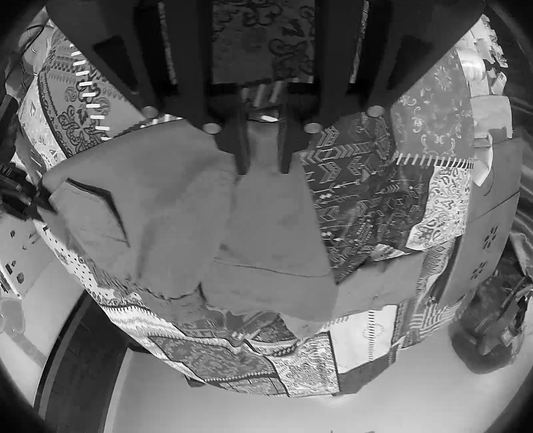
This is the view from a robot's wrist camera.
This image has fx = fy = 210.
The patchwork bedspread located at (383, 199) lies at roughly 8 inches from the camera.
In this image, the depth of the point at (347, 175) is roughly 6 inches.
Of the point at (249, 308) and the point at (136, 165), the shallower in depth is the point at (136, 165).
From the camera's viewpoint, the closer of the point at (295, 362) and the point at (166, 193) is the point at (166, 193).
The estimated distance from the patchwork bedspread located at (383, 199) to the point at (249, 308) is 7 inches.
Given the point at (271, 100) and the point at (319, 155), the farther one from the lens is the point at (319, 155).
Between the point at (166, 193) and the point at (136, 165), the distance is 1 inch.
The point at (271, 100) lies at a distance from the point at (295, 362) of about 22 inches.
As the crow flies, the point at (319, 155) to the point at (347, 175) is 1 inch.
